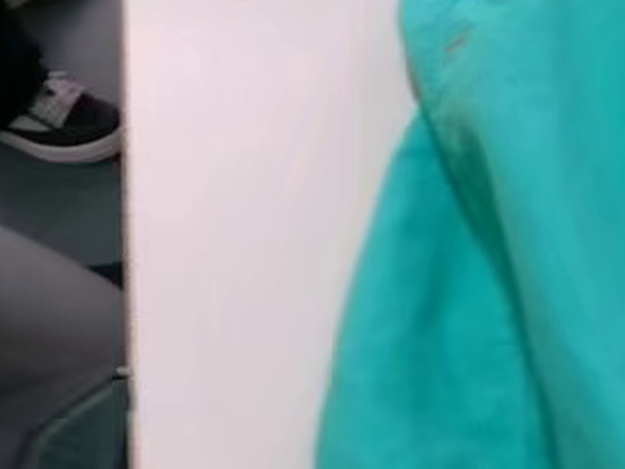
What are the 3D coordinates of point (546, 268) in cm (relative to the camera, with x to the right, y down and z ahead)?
(4.8, 0.7, 18.5)

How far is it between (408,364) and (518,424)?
2.5 centimetres

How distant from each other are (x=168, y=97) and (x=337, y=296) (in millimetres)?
77

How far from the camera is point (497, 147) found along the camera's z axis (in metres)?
0.20

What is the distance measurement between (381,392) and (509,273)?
43 mm

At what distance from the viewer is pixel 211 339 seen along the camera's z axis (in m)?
0.19

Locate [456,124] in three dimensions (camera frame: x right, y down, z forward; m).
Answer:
(0.034, -0.025, 0.213)

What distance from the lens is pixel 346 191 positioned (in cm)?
20.9

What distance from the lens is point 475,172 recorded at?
20.6 centimetres

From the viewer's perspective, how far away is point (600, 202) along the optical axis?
0.654ft

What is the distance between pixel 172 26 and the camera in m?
0.25

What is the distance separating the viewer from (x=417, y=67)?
0.745 feet

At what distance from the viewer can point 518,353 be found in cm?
18.7

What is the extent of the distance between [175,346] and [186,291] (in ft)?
0.04

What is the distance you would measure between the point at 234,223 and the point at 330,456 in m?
0.06

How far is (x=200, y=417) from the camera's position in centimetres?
17.9

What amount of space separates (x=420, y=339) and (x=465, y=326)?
11 millimetres

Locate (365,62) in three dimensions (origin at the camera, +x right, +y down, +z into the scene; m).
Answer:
(0.014, -0.043, 0.235)
